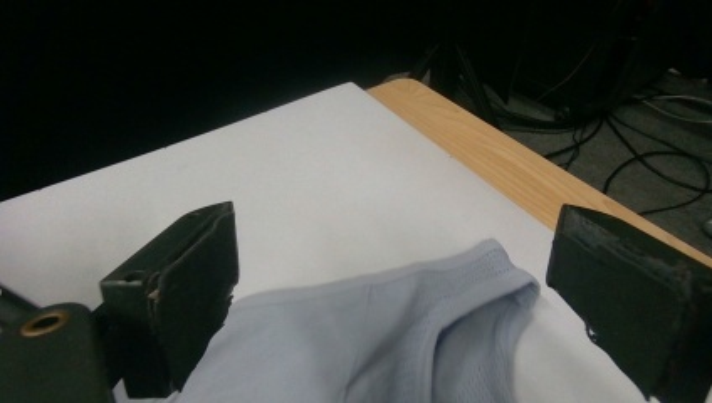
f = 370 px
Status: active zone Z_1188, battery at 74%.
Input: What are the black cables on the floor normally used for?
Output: Carrying power or data
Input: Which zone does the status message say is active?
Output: The active zone is Z_1188.
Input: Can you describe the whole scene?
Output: Two dark gripper jaws reach in over a white tabletop, with a pale bluish-grey garment or cloth lying between them. A light wooden edge runs along the right side of the white surface. Beyond it, black cables lie on a grey floor, and the rest of the background is very dark.
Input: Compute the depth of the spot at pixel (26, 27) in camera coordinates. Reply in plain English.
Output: The camera is separated from the spot at pixel (26, 27) by 0.538 m.
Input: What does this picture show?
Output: A light bluish-grey piece of fabric lies on a white surface between two dark gripper jaws.
